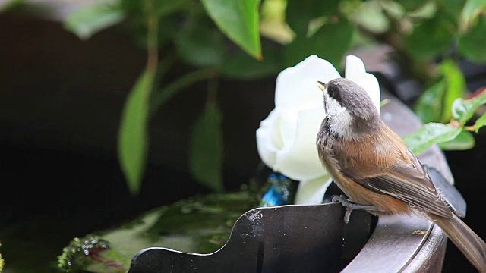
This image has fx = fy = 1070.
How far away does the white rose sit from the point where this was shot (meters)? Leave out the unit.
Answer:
0.458
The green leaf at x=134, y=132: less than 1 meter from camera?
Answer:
Yes.
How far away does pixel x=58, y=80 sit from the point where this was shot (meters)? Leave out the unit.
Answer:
0.686
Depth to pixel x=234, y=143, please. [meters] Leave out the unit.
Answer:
0.669
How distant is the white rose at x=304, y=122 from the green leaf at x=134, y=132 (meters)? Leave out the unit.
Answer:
0.143
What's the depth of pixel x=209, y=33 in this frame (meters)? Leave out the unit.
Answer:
0.616
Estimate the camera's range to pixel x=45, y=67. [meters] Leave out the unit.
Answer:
0.687
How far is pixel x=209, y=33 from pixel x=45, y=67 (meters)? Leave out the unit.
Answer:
0.130
